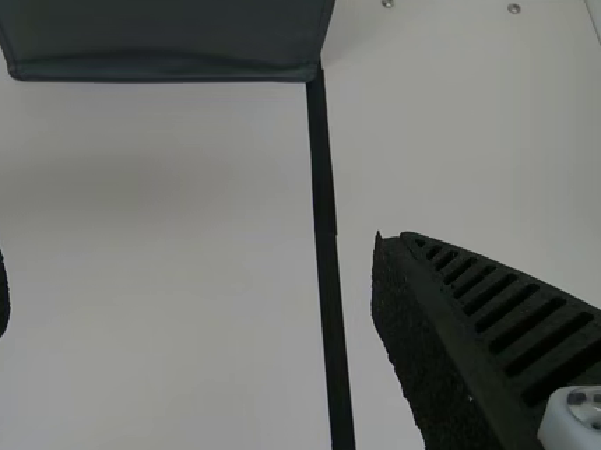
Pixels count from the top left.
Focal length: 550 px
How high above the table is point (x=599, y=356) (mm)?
354 millimeters
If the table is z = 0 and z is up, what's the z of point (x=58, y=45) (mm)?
43 millimeters
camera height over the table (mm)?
429 millimeters
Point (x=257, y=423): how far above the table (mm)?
0 millimeters
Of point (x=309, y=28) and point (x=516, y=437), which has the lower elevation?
Point (x=309, y=28)
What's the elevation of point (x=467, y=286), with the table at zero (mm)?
340 millimeters
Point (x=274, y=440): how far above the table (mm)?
0 millimeters
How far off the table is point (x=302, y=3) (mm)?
98 millimeters
